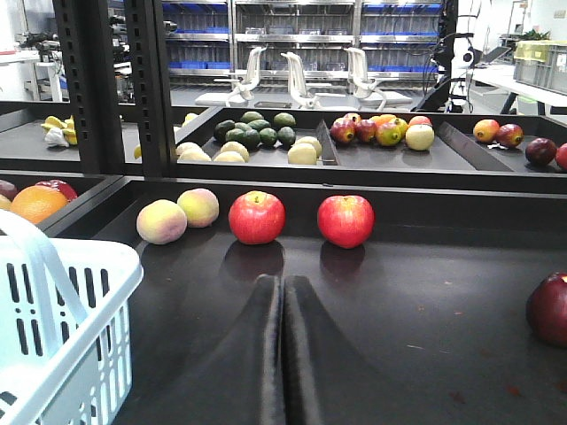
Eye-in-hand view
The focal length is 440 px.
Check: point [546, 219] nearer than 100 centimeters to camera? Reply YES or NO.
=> YES
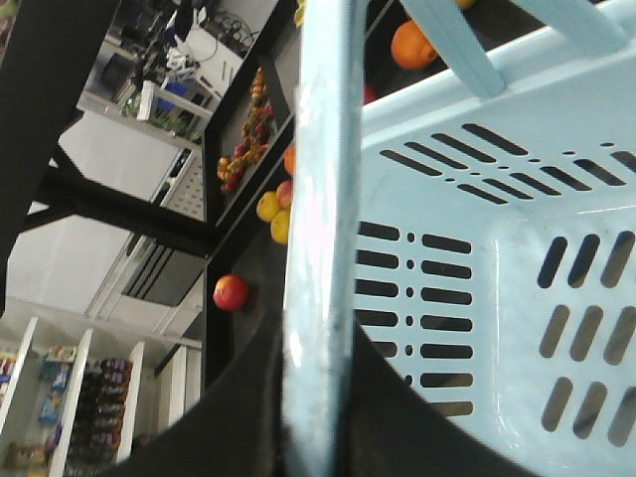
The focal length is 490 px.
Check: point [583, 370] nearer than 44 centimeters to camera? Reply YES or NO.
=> YES
